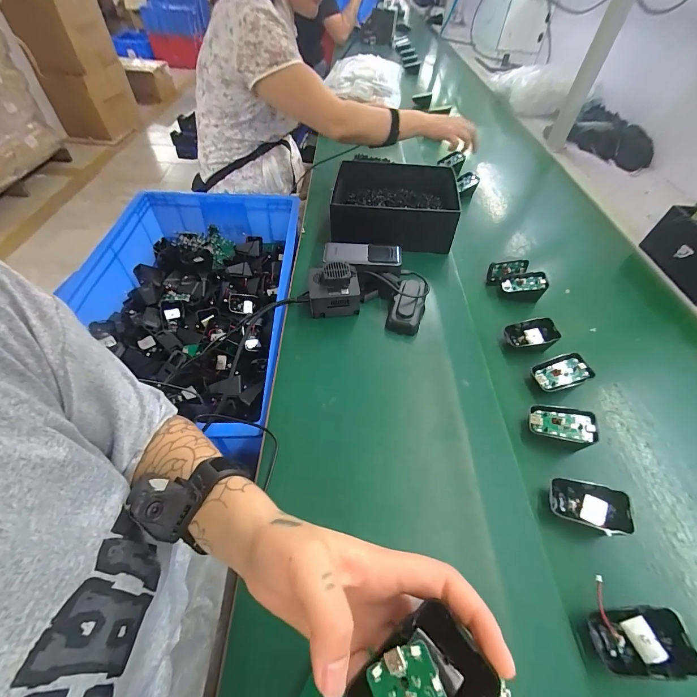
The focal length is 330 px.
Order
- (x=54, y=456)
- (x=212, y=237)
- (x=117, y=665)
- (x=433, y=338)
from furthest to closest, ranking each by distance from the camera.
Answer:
(x=212, y=237) → (x=433, y=338) → (x=117, y=665) → (x=54, y=456)

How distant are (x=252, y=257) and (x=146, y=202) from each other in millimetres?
297

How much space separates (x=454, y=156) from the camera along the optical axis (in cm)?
87.5

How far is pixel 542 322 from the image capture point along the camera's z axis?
19.02 inches

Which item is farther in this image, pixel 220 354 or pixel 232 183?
pixel 232 183

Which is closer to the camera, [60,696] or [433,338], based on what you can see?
[60,696]

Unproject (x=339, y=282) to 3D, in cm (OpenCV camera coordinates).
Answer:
(-1.4, -10.2, 49.9)

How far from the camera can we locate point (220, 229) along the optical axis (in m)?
0.88

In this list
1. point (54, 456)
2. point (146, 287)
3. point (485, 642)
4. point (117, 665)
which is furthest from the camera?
point (146, 287)

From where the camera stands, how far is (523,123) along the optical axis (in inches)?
52.81

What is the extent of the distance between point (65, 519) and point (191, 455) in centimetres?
10.7

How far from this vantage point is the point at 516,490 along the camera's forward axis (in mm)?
380

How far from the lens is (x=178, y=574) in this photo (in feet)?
1.11

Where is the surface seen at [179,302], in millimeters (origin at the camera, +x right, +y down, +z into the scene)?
(-362, -97, 696)

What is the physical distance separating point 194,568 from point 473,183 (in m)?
0.89

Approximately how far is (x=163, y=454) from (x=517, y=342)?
0.48 metres

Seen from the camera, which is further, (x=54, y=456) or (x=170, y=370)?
(x=170, y=370)

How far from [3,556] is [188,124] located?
156.5 cm

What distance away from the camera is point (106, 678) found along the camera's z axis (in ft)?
0.63

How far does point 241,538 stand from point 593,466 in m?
0.40

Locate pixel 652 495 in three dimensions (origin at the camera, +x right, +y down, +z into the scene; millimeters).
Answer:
(346, 167, 371)

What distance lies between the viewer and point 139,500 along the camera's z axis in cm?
21.5

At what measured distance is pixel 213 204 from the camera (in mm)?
836
